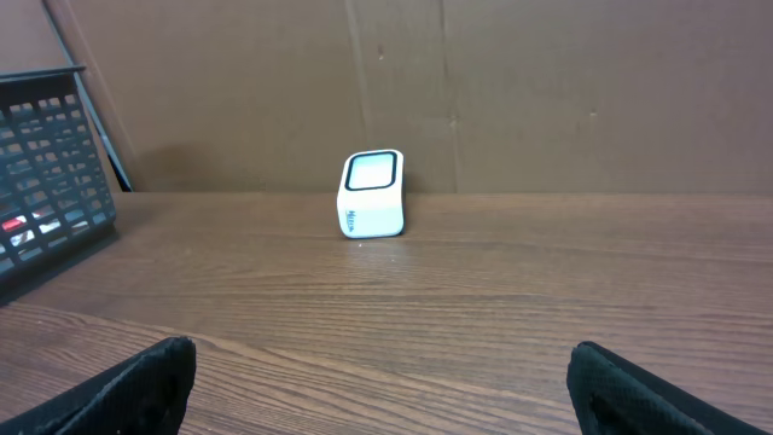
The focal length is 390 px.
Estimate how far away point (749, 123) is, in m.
0.467
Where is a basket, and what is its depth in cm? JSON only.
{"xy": [57, 209], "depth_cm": 57.6}
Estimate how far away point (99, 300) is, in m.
0.505
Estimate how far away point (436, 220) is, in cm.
56.6
